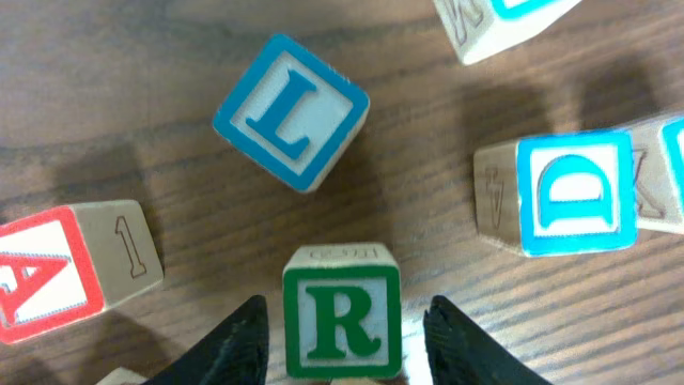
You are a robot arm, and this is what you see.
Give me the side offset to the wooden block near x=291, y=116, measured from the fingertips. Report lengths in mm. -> Left: 13 mm
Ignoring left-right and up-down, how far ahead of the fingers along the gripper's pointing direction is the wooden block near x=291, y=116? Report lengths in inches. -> 0.7 in
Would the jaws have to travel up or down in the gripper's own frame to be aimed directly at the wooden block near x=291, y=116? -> Up
